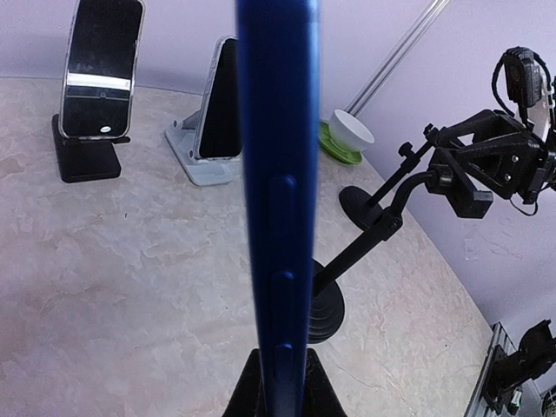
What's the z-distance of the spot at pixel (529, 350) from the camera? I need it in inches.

15.4 in from the camera.

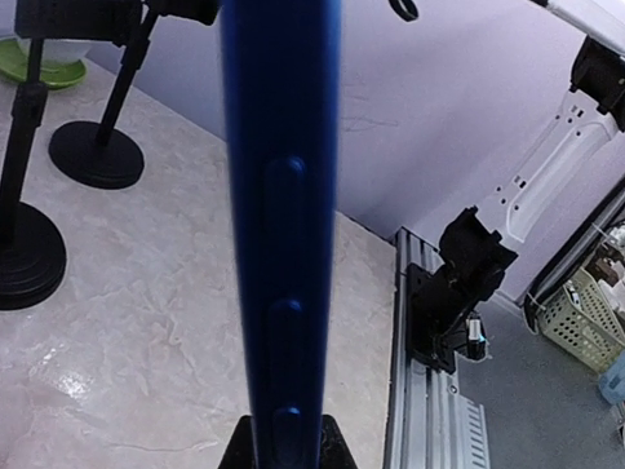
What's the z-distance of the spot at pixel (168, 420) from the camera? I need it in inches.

11.5 in from the camera.

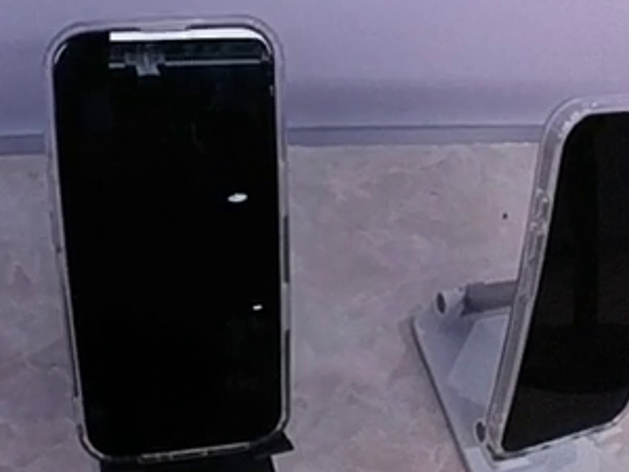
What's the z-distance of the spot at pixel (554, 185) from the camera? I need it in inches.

9.2 in from the camera.

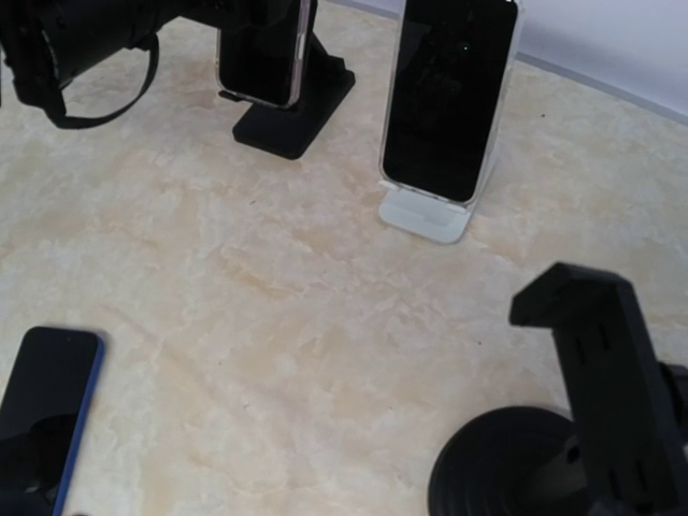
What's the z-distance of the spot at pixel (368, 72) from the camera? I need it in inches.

20.1 in from the camera.

